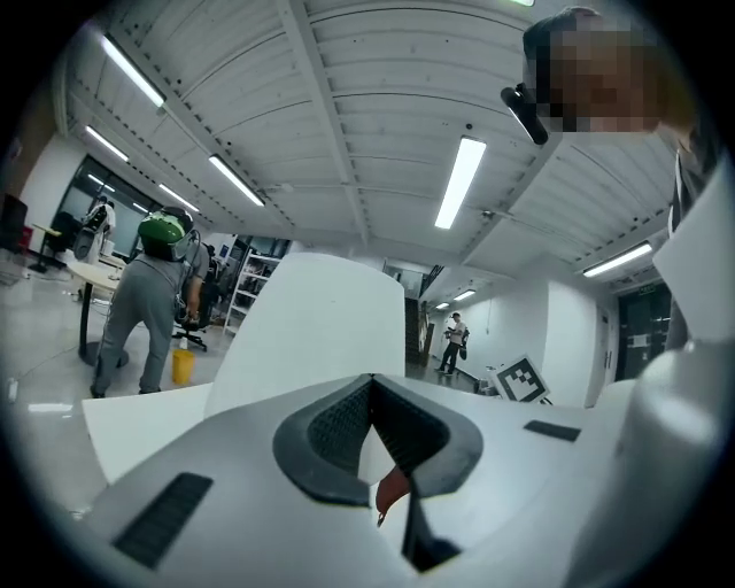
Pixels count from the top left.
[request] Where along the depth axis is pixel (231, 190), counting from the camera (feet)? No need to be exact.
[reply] 9 ft
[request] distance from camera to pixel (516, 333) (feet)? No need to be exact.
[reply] 8 ft
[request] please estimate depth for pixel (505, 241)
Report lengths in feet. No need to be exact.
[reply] 8 ft
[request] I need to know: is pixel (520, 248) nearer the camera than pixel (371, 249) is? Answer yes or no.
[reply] yes
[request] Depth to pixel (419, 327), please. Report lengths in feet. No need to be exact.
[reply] 18 ft
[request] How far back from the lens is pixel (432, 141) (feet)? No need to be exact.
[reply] 4 ft
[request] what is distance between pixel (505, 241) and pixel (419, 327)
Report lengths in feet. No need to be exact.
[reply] 13 ft
